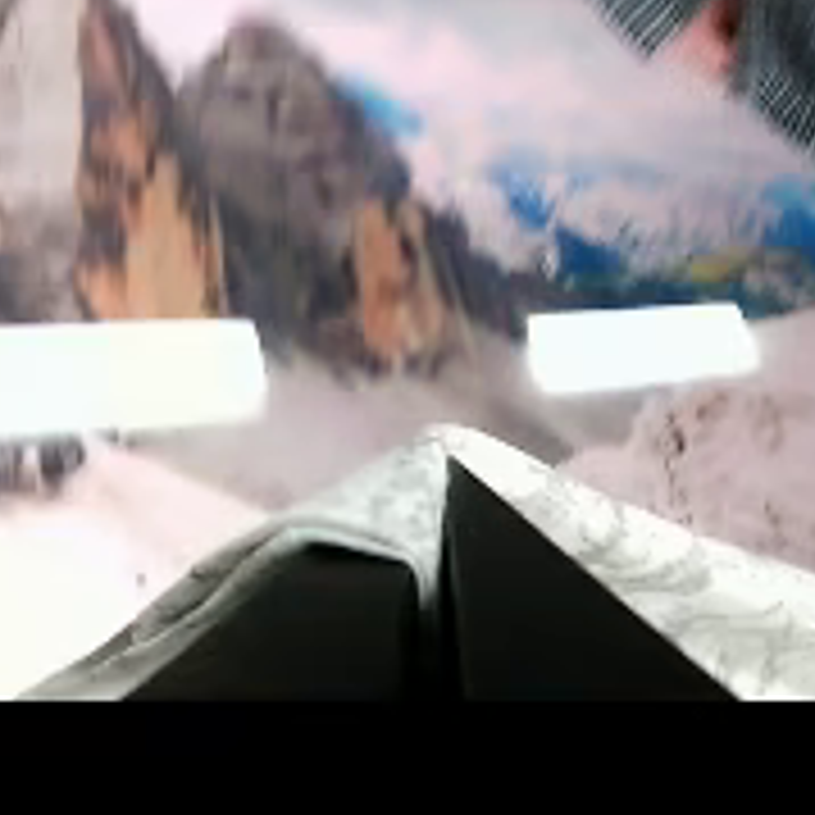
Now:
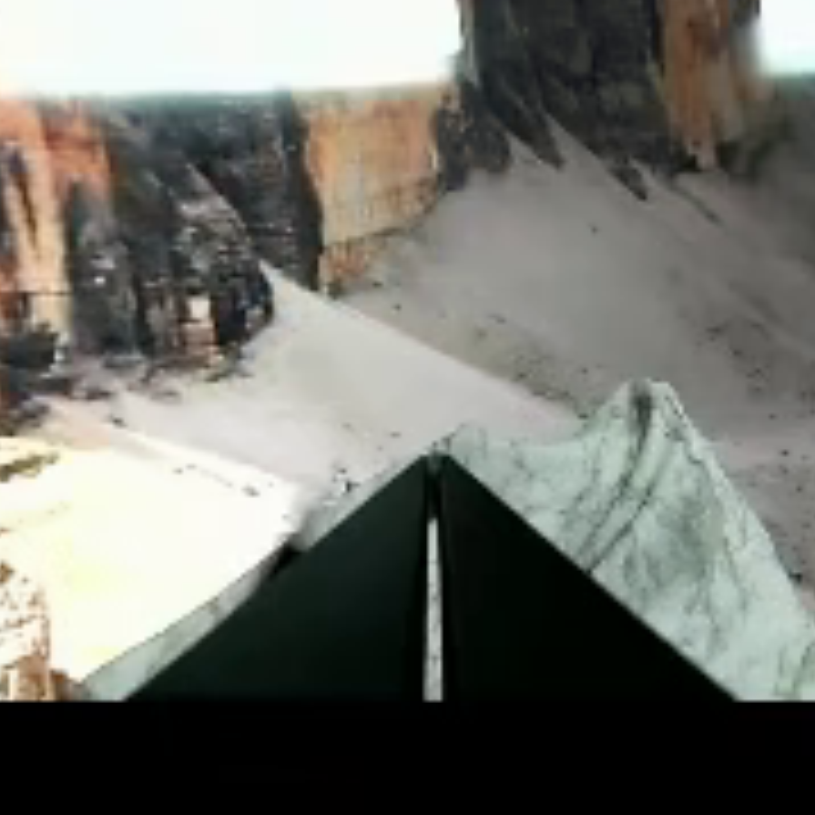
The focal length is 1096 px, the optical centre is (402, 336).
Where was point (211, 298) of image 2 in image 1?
[40, 448]
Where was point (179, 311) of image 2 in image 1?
[16, 457]
